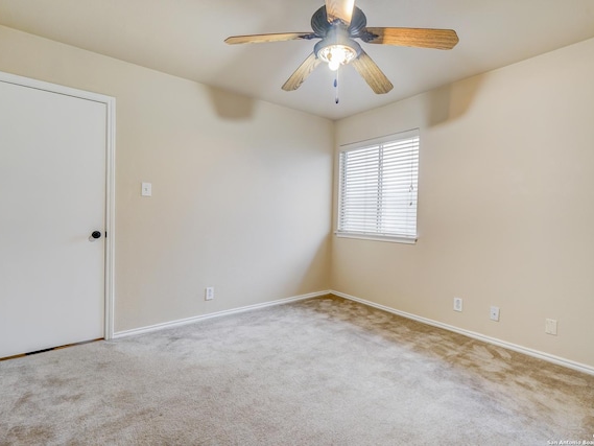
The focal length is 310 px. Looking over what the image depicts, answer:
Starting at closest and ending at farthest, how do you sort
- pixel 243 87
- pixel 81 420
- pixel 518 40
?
pixel 81 420 < pixel 518 40 < pixel 243 87

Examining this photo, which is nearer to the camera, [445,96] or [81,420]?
[81,420]

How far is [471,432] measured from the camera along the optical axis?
1612mm

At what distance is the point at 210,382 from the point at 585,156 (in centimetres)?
308

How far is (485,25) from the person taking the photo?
2083 mm

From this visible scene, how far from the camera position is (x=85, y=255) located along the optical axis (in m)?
2.65

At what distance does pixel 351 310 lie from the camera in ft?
12.0

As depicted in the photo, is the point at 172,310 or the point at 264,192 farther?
the point at 264,192

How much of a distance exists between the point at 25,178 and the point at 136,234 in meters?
0.87

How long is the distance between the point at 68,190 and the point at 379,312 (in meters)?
3.23

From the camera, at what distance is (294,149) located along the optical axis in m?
3.95

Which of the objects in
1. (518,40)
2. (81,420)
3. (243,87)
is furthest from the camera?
(243,87)

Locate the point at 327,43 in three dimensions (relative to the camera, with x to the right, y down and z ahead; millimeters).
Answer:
(172, -1008, 1760)

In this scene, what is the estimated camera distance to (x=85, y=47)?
8.32 ft

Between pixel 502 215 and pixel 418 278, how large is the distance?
103 cm

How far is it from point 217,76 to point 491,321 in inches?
132

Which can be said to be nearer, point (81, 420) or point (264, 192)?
point (81, 420)

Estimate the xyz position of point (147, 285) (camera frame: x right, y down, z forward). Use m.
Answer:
(-1.39, 0.58, 2.95)

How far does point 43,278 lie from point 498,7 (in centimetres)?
370

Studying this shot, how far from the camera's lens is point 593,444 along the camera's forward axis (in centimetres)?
152

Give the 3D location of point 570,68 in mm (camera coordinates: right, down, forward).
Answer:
(2033, -1147, 2293)

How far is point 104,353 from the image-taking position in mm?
2482

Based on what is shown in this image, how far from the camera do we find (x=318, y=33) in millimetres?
1800
